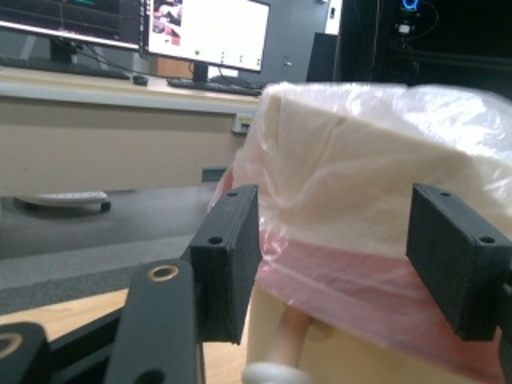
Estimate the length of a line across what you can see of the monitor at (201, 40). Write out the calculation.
Physical size: about 59.3 cm
Endpoints: (144, 40), (264, 40)
Size in pixels = 264 - 144 = 120 px
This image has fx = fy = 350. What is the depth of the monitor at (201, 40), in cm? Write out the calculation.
Depth = focal length * physical size / size in pixels = 350 * 59.3 / 120 = 173.0 cm
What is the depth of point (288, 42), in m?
4.864
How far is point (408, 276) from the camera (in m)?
0.108
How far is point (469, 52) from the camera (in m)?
1.242
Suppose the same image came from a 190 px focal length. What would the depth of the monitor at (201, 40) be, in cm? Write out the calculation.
Depth = focal length * physical size / size in pixels = 190 * 59.3 / 120 = 93.9 cm
